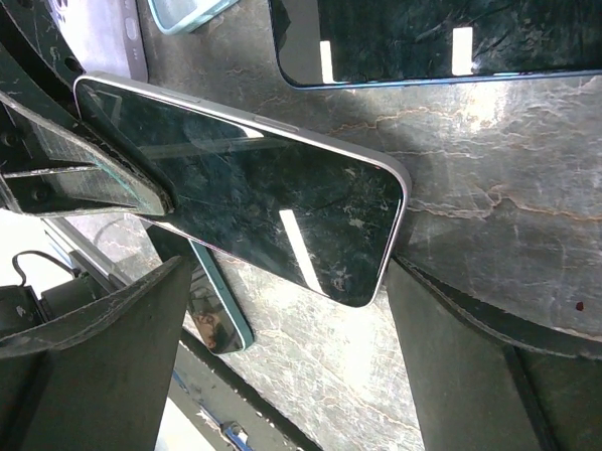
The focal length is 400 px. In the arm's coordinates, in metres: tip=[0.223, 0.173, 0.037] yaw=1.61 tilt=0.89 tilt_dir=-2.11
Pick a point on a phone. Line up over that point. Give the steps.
Phone: at (306, 204)
Spot straight below the gripper: (309, 254)
Error right in the picture ≈ 0.001 m
Error up in the picture ≈ 0.023 m
Picture right, in the arm's axes = (cos(yaw), sin(yaw)) = (cos(1.61), sin(1.61)) = (-0.039, 0.999)
Picture up, in the arm's axes = (-sin(yaw), cos(yaw)) = (-0.999, -0.039)
Move = error right * picture right + error up * picture up = 0.001 * (-0.039, 0.999) + 0.023 * (-0.999, -0.039) = (-0.023, 0.000) m
New position = tip + move = (0.223, 0.173) + (-0.023, 0.000) = (0.200, 0.173) m
Length of the move = sqrt((-0.023)^2 + 0.000^2) = 0.023 m
Lined up already (within 0.02 m)? 0.023 >= 0.02, so no
